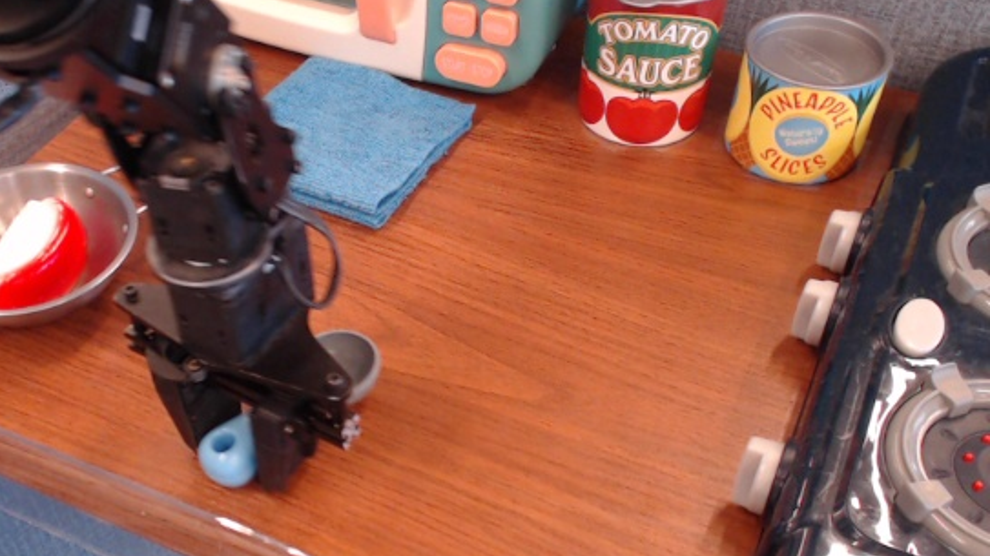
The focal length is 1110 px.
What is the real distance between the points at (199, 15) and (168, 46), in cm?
1.6
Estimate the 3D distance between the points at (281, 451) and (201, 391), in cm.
5.2
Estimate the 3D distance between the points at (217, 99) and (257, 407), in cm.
12.6
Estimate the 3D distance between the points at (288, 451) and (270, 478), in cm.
2.4
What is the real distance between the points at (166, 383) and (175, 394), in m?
0.005
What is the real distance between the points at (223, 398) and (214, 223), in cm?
11.5
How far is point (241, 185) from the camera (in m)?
0.336
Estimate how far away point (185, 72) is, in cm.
29.1
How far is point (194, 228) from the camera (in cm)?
34.8
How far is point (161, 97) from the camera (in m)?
0.282
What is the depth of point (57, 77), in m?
0.275
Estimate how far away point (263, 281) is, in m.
0.378
